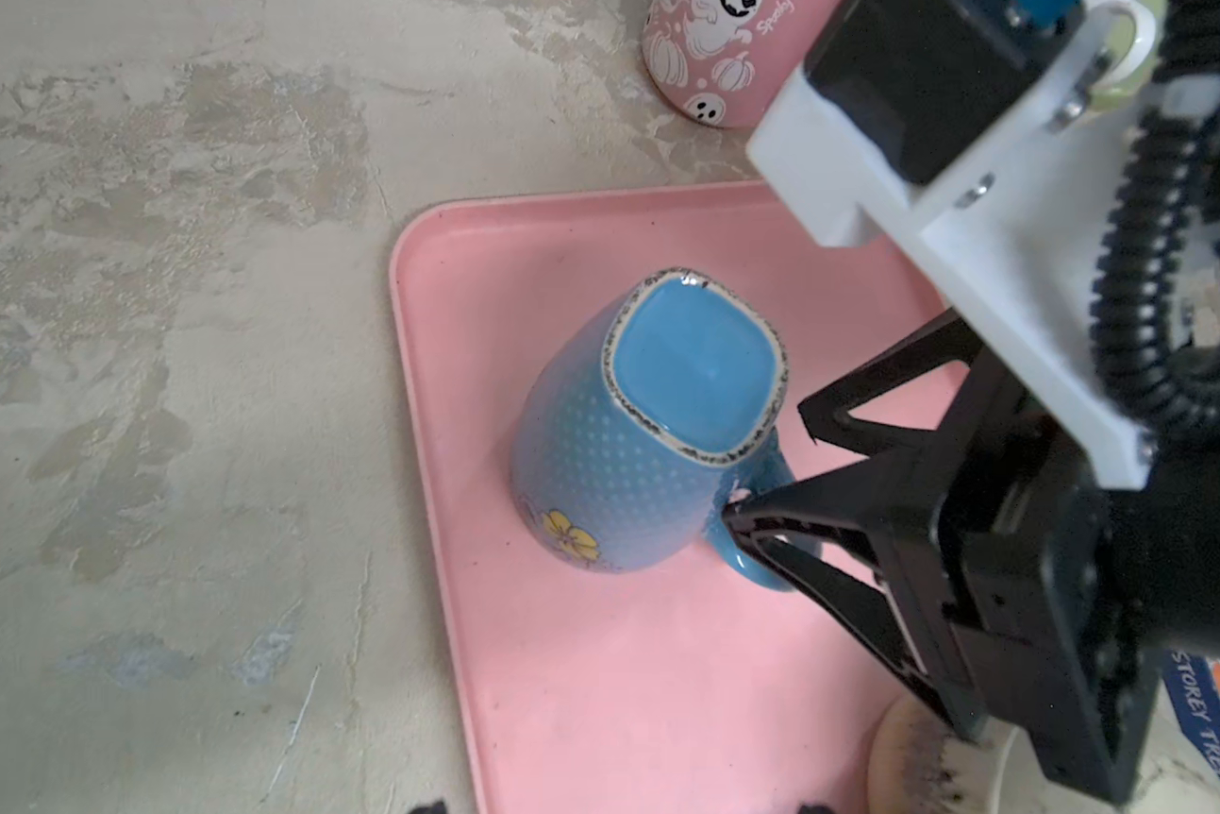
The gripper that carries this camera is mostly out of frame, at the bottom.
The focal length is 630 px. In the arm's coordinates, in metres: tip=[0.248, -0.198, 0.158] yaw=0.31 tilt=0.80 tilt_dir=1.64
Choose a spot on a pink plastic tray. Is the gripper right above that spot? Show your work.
Pink plastic tray: pixel (669, 699)
Going straight down, the gripper lands at: (517, 695)
Error right in the picture ≈ 0.058 m
Error up in the picture ≈ -0.003 m
Picture right, in the arm's axes = (cos(yaw), sin(yaw)) = (cos(0.31), sin(0.31)) = (0.952, 0.305)
Picture up, in the arm's axes = (-sin(yaw), cos(yaw)) = (-0.305, 0.952)
Move = error right × picture right + error up × picture up = 0.058 × (0.952, 0.305) + (-0.003) × (-0.305, 0.952) = (0.056, 0.015) m
Target = tip + move = (0.248, -0.198) + (0.056, 0.015) = (0.304, -0.183) m
Length of the move = √(0.056² + 0.015²) = 0.058 m
Lined up (within 0.02 m)? 0.058 ≥ 0.02, so no
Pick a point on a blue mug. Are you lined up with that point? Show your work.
Blue mug: pixel (643, 434)
Going straight down, the gripper lands at: (517, 695)
Error right in the picture ≈ 0.019 m
Error up in the picture ≈ 0.065 m
Picture right, in the arm's axes = (cos(yaw), sin(yaw)) = (cos(0.31), sin(0.31)) = (0.952, 0.305)
Picture up, in the arm's axes = (-sin(yaw), cos(yaw)) = (-0.305, 0.952)
Move = error right × picture right + error up × picture up = 0.019 × (0.952, 0.305) + 0.065 × (-0.305, 0.952) = (-0.002, 0.068) m
Target = tip + move = (0.248, -0.198) + (-0.002, 0.068) = (0.246, -0.130) m
Length of the move = √((-0.002)² + 0.068²) = 0.068 m
Lined up (within 0.02 m)? 0.068 ≥ 0.02, so no
